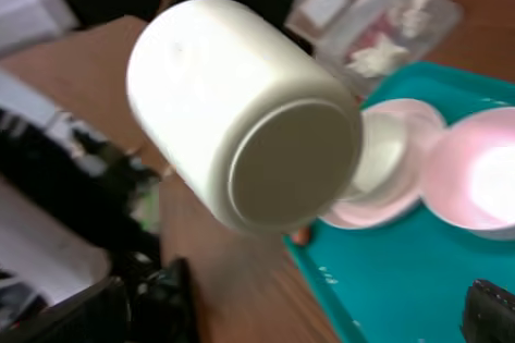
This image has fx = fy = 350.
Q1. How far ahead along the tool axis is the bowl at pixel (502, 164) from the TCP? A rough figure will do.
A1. about 23 centimeters

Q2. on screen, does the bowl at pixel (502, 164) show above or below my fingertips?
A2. above

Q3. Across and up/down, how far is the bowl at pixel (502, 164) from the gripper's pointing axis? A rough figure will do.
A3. right 20 centimeters; down 7 centimeters

